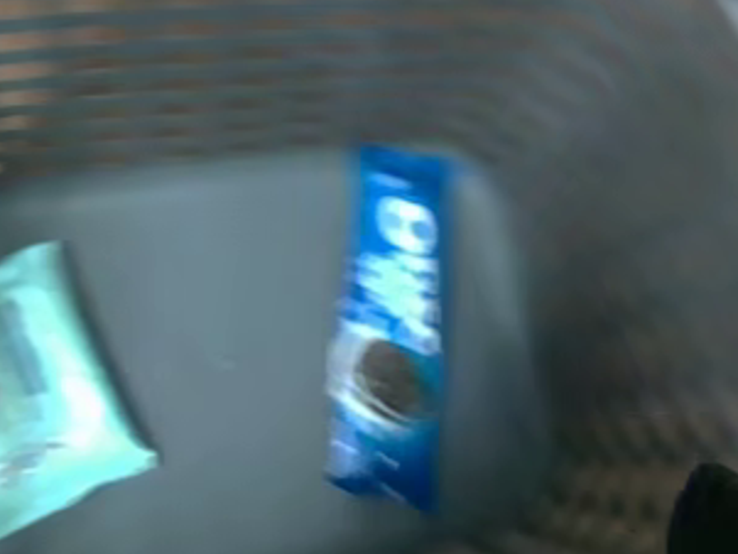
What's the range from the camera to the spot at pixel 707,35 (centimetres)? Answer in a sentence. In camera coordinates, the spot at pixel 707,35 has a depth of 33.8cm.
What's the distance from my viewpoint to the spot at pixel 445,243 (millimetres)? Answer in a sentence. The spot at pixel 445,243 sits 491mm from the camera.
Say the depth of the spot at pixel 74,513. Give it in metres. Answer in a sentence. The distance from the camera to the spot at pixel 74,513 is 0.395m.
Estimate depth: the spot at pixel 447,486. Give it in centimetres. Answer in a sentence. The range from the camera to the spot at pixel 447,486 is 45.3cm.
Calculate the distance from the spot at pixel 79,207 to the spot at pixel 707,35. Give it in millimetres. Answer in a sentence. Going straight from the spot at pixel 79,207 to the spot at pixel 707,35 covers 322mm.
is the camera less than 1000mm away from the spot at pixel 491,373 yes
